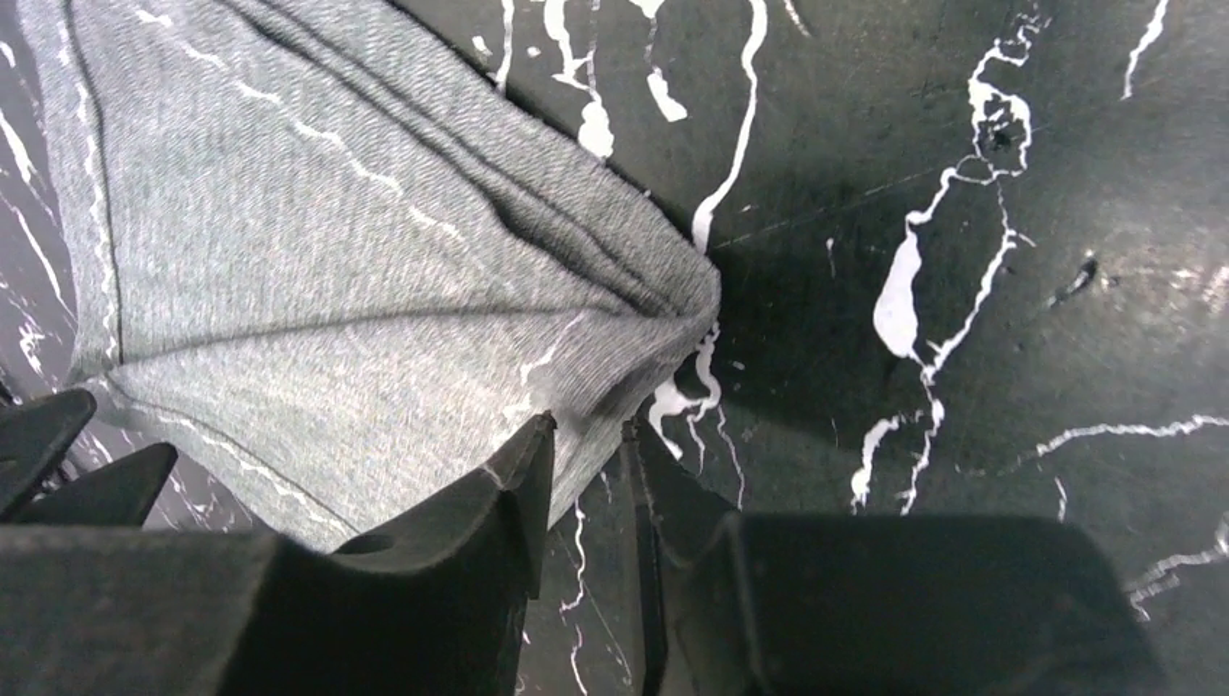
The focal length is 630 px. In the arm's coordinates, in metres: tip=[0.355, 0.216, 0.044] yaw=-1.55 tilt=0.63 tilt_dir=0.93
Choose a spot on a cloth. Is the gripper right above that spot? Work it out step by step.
Cloth: pixel (377, 276)
Spot straight below the gripper: (613, 398)
Error right in the picture ≈ -0.086 m
Error up in the picture ≈ 0.016 m
Picture right, in the arm's axes = (cos(yaw), sin(yaw)) = (cos(-1.55), sin(-1.55)) = (0.021, -1.000)
Picture up, in the arm's axes = (-sin(yaw), cos(yaw)) = (1.000, 0.021)
Move = error right * picture right + error up * picture up = -0.086 * (0.021, -1.000) + 0.016 * (1.000, 0.021) = (0.014, 0.086) m
Goal = tip + move = (0.355, 0.216) + (0.014, 0.086) = (0.369, 0.302) m
Length of the move = sqrt(0.014^2 + 0.086^2) = 0.087 m
Lined up (within 0.02 m)? 0.087 >= 0.02, so no
